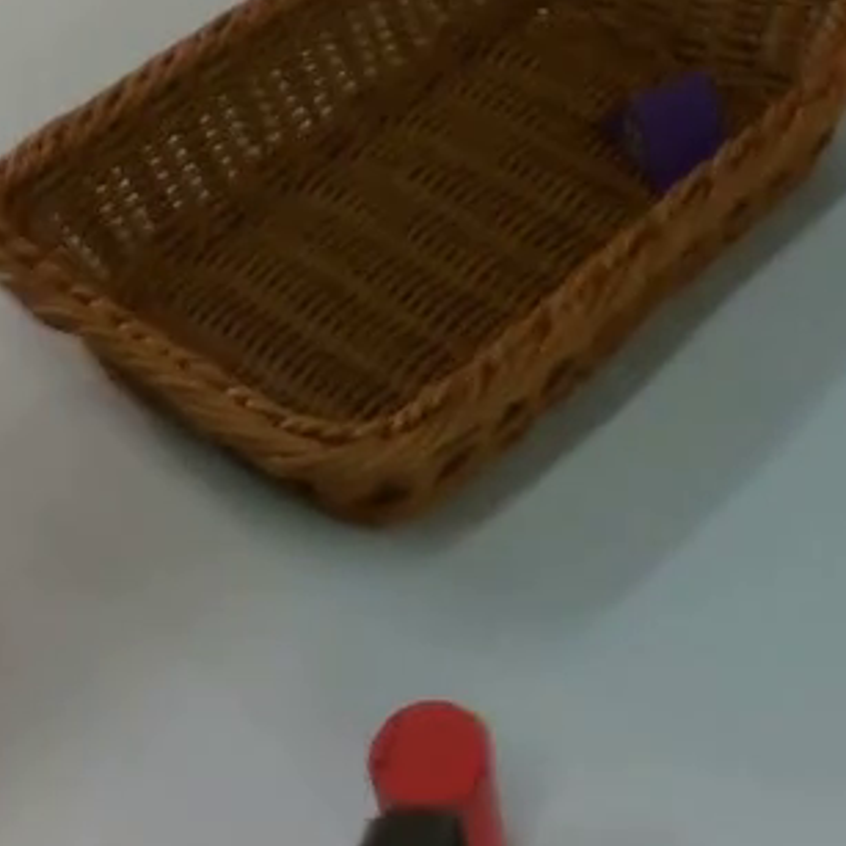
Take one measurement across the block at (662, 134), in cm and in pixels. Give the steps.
Physical span: about 3.7 cm
Edge pixels: (631, 158), (717, 94)
Span in pixels = sqrt((717 - 631)^2 + (158 - 94)^2) = 107 px
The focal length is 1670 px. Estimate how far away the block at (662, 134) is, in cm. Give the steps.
Distance = focal length * physical span / span in pixels = 1670 * 3.7 / 107 = 57.7 cm
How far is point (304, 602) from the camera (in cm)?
49.3
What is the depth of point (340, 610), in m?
0.490
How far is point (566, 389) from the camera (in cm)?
53.6
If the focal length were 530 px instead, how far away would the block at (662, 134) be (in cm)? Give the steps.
Distance = focal length * physical span / span in pixels = 530 * 3.7 / 107 = 18.3 cm
